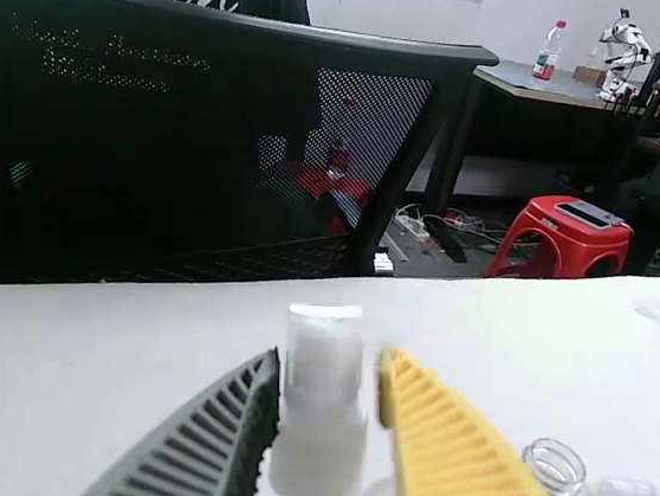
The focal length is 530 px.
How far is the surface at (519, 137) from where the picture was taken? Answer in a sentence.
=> In camera coordinates, the surface at (519, 137) has a depth of 2.32 meters.
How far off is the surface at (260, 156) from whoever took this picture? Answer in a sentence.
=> The z-distance from the camera to the surface at (260, 156) is 0.58 meters.
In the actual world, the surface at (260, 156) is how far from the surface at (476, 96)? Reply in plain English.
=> Straight-line distance, the surface at (260, 156) to the surface at (476, 96): 1.81 meters.
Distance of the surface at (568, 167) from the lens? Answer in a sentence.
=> Measured from the camera, the surface at (568, 167) is 2.42 meters away.
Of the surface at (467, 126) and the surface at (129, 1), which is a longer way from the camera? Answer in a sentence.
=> Comparing the surface at (467, 126) with the surface at (129, 1), the object at greater depth is the surface at (467, 126).
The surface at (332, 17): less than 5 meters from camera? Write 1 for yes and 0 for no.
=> 1
